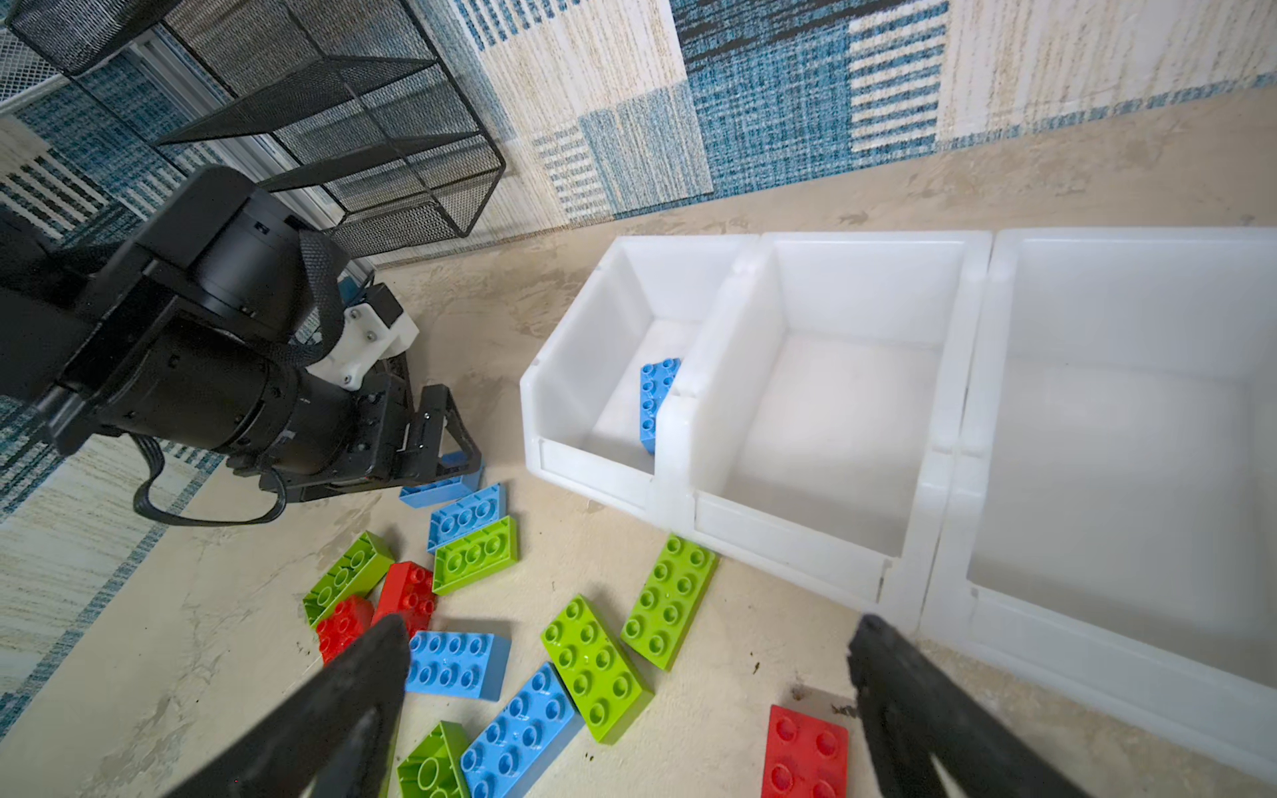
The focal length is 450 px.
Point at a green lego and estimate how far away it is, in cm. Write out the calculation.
Location: (609, 691)
Endpoints: (568, 688), (623, 649)
Size in pixels = √((623 - 568)² + (688 - 649)²) = 67 px
True size ≈ 3.4 cm
Distance = focal length × true size / size in pixels = 450 × 3.4 / 67 = 22.8 cm
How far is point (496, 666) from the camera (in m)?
0.272
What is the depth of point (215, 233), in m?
0.205
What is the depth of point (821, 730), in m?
0.187
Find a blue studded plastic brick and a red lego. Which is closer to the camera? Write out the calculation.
Blue studded plastic brick: pixel (539, 721), depth ≈ 23.6 cm
Red lego: pixel (805, 769), depth ≈ 18.5 cm
Comparison: 18.5 < 23.6
Closer to the camera: red lego
